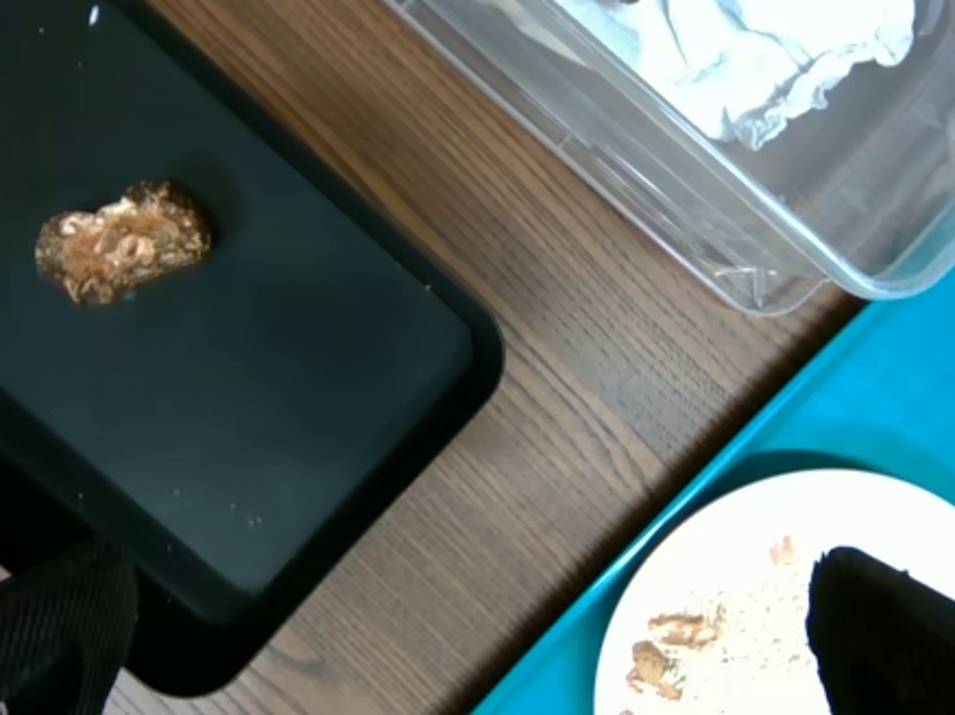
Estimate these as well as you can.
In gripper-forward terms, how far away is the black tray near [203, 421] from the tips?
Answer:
approx. 177 mm
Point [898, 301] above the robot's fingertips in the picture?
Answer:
yes
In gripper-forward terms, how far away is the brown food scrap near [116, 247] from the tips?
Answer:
approx. 186 mm
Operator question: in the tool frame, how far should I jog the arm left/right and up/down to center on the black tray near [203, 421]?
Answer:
left 114 mm; down 95 mm
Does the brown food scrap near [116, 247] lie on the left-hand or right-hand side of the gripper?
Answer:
left
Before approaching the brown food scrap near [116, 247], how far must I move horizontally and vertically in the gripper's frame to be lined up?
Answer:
left 139 mm; down 21 mm
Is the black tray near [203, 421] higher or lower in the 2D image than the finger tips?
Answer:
higher
